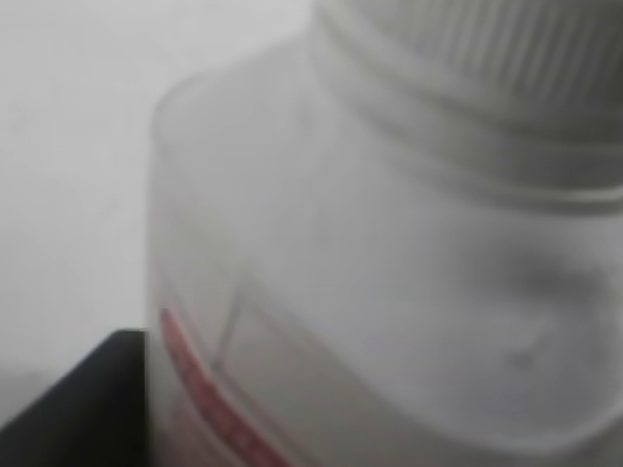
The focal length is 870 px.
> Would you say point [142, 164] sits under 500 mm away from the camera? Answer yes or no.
yes
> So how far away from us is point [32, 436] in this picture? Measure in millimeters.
96 mm
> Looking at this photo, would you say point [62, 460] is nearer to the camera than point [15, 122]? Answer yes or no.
yes
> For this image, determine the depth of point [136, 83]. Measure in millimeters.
252 mm
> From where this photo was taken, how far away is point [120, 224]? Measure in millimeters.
209 mm
